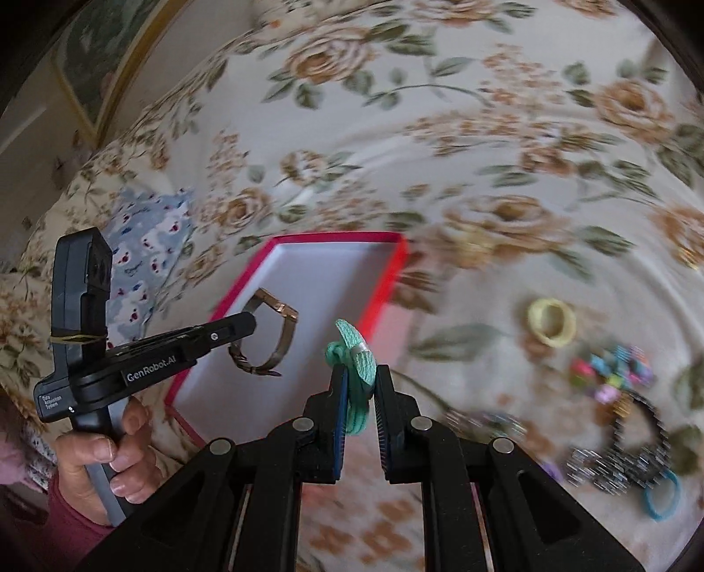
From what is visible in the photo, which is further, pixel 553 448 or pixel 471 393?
pixel 471 393

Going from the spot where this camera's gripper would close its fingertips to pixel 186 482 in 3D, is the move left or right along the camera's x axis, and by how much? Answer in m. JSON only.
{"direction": "left", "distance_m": 0.047}

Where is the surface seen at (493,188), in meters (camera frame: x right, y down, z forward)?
(0.171, -0.143, 0.290)

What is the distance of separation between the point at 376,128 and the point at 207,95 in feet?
1.409

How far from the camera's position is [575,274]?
0.592 feet

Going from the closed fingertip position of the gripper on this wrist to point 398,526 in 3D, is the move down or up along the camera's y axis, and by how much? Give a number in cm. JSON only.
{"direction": "down", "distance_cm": 10.8}

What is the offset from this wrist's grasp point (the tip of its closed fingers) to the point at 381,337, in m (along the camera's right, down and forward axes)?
(0.021, -0.004, 0.115)

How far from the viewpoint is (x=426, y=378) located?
0.200 meters

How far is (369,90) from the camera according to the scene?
0.379 m

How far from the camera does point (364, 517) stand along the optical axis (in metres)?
0.140

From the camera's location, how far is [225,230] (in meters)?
0.587

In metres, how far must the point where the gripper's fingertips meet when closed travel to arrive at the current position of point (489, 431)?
0.104

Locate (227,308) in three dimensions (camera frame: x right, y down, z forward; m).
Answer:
(-0.176, 0.009, 0.338)

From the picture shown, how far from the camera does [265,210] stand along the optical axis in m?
0.535

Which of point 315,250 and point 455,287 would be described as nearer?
point 455,287

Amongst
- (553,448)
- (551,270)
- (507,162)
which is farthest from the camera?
(507,162)

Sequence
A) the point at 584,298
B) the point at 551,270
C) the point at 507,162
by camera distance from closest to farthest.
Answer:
the point at 584,298, the point at 551,270, the point at 507,162

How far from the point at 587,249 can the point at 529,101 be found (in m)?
0.307

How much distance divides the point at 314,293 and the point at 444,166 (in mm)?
270

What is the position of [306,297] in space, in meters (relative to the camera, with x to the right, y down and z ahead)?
(-0.060, -0.004, 0.316)

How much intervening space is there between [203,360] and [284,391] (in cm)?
14.9

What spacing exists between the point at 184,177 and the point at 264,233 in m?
0.413

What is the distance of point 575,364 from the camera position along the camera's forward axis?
14.6cm

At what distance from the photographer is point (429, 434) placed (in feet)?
0.237

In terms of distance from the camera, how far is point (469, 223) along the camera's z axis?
0.896 ft

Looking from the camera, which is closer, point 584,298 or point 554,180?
point 584,298

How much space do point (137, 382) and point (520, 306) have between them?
0.267 metres
